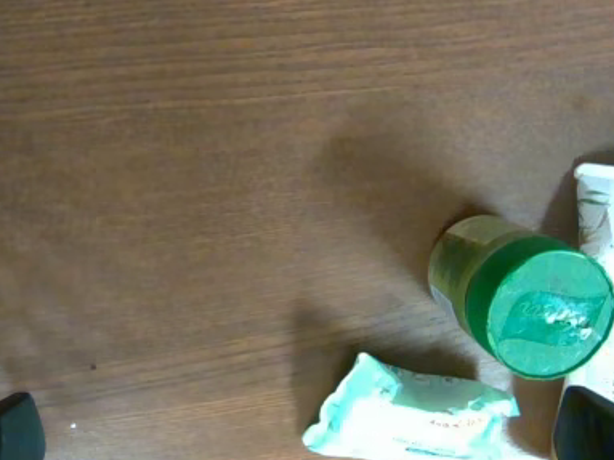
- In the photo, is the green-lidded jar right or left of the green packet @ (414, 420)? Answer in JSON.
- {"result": "right"}
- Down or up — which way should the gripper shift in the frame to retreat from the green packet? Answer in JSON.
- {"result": "up"}
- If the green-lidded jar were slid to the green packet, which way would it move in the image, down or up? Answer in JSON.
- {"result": "down"}
